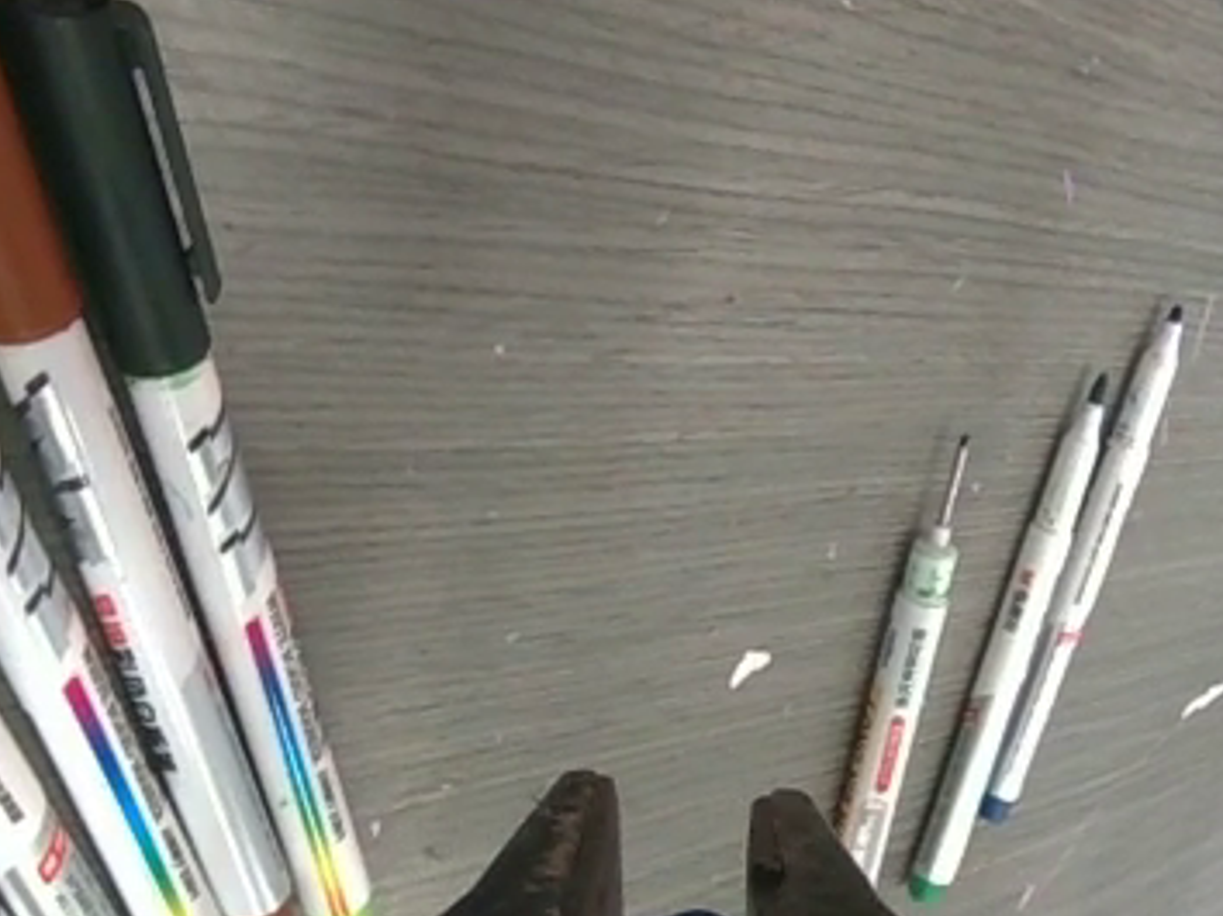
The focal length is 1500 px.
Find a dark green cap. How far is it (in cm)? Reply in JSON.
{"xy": [70, 32], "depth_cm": 14.2}
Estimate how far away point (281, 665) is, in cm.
19.5
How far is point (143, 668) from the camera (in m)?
0.181
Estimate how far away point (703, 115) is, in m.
0.218
